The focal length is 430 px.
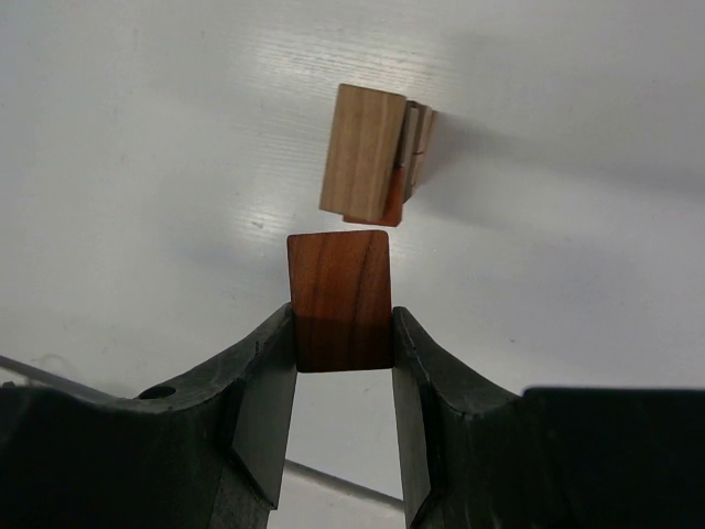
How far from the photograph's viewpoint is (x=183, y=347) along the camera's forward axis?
440mm

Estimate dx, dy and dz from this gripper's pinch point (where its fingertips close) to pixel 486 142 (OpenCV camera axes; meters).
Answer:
(0.095, -0.104, 0.161)

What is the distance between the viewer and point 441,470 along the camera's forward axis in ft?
0.182

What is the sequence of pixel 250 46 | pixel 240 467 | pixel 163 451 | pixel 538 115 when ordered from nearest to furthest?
pixel 163 451 < pixel 240 467 < pixel 538 115 < pixel 250 46

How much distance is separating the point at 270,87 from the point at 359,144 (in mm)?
177

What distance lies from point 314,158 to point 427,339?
10.43 inches

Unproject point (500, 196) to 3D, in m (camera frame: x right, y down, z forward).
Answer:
(0.102, -0.048, 0.318)

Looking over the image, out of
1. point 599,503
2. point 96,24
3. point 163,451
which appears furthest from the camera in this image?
point 96,24

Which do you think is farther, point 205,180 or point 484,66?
point 205,180

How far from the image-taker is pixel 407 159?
0.224m

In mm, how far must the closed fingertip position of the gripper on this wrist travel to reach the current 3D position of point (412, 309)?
218

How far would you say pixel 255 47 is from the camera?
0.335 meters

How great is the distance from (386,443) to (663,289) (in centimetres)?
26.5

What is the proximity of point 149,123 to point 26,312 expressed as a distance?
11.30 inches

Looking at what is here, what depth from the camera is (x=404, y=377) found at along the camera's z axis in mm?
103

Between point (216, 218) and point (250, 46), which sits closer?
point (250, 46)

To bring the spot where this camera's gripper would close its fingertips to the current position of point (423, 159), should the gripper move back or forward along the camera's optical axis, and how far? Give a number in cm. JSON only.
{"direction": "forward", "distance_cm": 17.2}

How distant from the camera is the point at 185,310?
1.396 ft

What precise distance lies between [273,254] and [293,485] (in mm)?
249

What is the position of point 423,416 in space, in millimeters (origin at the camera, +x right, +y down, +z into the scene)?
(10, 25, 69)

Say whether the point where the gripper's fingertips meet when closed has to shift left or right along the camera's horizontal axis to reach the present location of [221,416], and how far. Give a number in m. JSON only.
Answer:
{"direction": "left", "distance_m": 0.017}

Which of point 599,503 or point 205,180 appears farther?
point 205,180

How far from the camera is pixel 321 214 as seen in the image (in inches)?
14.14

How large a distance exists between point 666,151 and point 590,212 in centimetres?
5.8

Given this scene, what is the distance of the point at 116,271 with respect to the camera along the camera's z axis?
43.6 centimetres

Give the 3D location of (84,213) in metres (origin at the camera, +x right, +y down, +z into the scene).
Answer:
(-0.275, -0.049, 0.426)

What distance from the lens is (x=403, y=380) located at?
98 mm
